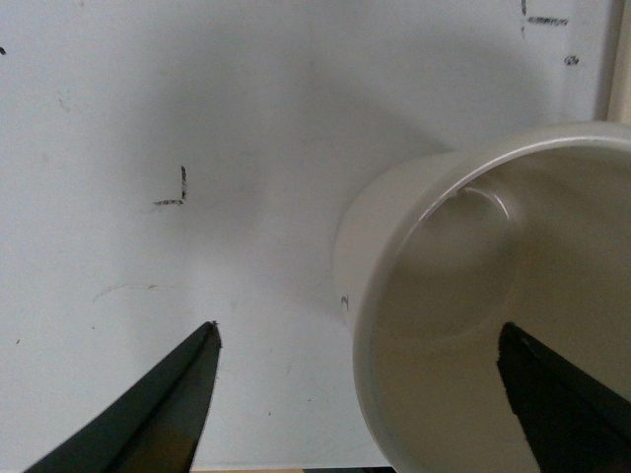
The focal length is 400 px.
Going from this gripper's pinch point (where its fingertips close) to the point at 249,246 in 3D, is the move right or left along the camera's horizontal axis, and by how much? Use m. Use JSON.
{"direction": "left", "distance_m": 0.036}

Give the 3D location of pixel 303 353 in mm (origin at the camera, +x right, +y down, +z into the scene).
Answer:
(-5, 48, 171)

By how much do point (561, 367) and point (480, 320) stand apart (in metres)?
0.09

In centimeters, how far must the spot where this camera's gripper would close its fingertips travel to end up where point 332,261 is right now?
6.3

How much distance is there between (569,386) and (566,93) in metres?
0.13

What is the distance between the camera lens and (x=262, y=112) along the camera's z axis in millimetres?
154

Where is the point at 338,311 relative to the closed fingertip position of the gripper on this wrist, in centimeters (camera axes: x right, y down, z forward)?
(0.1, 0.9, 6.7)

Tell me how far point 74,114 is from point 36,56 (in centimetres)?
2.4

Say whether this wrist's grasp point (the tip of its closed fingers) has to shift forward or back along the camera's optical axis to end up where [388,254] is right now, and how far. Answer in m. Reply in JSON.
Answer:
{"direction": "back", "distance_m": 0.025}

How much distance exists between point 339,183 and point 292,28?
0.06 m

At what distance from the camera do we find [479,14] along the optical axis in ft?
0.50

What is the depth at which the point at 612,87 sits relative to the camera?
0.519 feet

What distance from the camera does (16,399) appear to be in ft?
0.55

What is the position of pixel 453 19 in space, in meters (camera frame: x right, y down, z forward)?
(0.054, -0.087, 0.153)

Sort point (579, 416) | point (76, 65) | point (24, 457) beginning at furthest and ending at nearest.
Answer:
point (24, 457), point (76, 65), point (579, 416)

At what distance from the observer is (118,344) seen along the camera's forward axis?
16.5 cm

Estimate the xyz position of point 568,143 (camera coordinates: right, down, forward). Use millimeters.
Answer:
(50, -20, 77)

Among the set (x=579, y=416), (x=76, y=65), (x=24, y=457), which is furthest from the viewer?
(x=24, y=457)

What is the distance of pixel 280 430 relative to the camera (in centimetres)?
17.6

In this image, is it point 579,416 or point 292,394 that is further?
point 292,394

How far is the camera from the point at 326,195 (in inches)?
6.34

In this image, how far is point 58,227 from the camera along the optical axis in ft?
0.51

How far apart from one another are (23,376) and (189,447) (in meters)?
0.13

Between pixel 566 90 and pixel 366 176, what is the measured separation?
9.0 centimetres

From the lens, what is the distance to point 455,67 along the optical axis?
156 mm

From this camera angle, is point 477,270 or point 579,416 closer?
point 579,416
